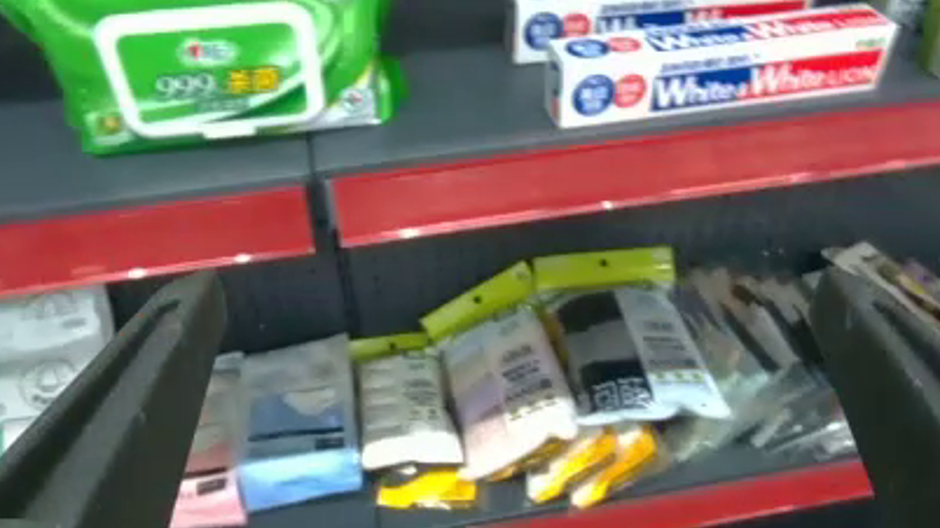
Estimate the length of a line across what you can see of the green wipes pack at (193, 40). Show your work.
Actual size ≈ 18.1 cm
Opposite edges: (46, 53), (381, 24)
Size in the image = sqrt((381 - 46)^2 + (53 - 24)^2) = 336 px
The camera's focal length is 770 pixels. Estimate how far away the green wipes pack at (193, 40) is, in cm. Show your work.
Distance = focal length * actual size / size in the image = 770 * 18.1 / 336 = 41.5 cm
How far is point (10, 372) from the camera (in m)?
0.736
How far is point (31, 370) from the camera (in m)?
0.736
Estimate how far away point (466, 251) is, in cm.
84.8
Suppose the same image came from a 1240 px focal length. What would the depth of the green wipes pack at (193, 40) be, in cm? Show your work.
Distance = focal length * actual size / size in the image = 1240 * 18.1 / 336 = 66.8 cm
